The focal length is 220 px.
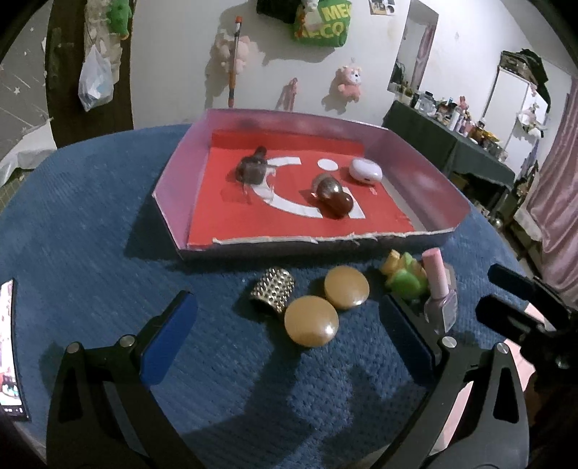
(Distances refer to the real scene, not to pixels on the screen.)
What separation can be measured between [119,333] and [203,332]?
2.67 inches

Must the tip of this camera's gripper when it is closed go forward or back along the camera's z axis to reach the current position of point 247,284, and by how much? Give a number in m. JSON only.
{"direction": "forward", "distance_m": 0.040}

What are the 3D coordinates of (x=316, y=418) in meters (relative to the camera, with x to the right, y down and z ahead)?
(0.019, 0.121, 0.104)

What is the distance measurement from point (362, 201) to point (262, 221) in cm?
13.8

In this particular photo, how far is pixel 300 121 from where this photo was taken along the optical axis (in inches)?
12.51

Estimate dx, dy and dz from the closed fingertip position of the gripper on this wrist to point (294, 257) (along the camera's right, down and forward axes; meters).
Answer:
(0.007, -0.010, 0.067)

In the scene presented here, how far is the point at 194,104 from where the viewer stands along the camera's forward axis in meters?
1.172

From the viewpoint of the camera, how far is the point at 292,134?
0.329 m

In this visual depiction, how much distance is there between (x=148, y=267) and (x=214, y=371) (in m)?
0.103

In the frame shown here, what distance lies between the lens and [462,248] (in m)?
0.250

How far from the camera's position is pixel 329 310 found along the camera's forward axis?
0.148 meters

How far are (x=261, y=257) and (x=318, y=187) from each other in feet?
0.369

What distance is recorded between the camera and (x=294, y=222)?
227 mm

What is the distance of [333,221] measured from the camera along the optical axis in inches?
9.44

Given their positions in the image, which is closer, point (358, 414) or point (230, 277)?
point (358, 414)

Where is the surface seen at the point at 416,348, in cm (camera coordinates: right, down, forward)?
(5.0, 4.6, 6.7)

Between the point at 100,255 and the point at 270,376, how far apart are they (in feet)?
0.601

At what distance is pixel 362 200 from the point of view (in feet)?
0.918

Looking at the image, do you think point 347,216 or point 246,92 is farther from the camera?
point 246,92

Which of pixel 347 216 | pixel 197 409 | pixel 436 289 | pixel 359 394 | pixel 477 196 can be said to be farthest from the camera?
pixel 477 196

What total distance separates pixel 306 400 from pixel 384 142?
1.315ft

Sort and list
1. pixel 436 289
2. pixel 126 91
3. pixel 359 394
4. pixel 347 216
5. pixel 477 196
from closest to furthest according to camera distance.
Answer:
pixel 359 394 < pixel 436 289 < pixel 347 216 < pixel 126 91 < pixel 477 196

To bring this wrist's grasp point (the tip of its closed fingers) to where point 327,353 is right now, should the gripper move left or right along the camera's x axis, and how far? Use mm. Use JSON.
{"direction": "right", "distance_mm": 29}

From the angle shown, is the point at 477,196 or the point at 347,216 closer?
the point at 347,216

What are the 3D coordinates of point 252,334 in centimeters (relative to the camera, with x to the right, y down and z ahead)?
(-2.4, 7.3, 14.2)

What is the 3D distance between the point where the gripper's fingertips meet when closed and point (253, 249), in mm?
44

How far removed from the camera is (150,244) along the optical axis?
17.9cm
